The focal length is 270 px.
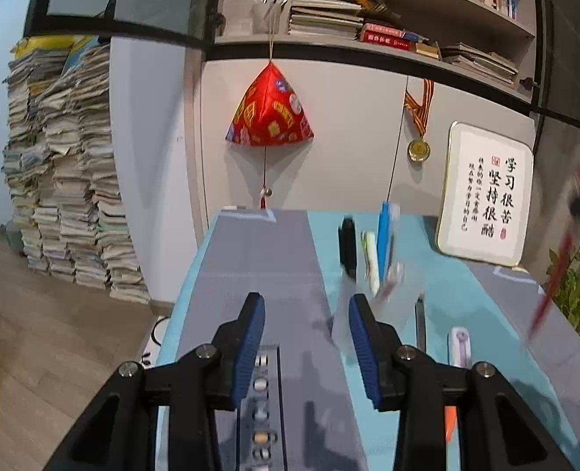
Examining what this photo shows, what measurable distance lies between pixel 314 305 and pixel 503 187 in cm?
39.4

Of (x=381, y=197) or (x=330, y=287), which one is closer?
(x=330, y=287)

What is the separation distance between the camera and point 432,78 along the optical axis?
1.827ft

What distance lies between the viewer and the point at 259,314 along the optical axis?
0.102m

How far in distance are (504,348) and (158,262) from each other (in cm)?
87.6

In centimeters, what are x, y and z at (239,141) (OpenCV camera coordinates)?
(-12.0, -21.8, 59.4)

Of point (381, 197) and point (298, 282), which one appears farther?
point (381, 197)

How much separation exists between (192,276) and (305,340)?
173 millimetres

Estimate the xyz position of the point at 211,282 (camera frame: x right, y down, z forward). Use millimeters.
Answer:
(-102, 60, 332)

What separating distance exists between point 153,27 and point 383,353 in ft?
1.646

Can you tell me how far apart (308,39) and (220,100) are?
0.265 m

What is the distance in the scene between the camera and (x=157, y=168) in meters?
0.621

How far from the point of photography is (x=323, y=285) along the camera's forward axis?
1.117 feet

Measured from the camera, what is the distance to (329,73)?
1.822ft

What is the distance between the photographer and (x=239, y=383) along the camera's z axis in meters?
0.069

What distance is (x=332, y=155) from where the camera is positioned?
2.178ft

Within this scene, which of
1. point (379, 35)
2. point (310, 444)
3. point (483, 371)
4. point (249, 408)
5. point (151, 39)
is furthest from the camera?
point (379, 35)

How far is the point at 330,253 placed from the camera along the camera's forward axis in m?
0.401

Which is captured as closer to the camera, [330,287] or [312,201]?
[330,287]

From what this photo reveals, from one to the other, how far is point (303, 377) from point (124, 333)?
88.1 centimetres

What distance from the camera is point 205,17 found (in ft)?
1.554

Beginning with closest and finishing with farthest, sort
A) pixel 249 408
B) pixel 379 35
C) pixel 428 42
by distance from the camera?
pixel 249 408
pixel 379 35
pixel 428 42

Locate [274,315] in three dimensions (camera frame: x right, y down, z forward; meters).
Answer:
(-0.019, 0.090, 0.293)
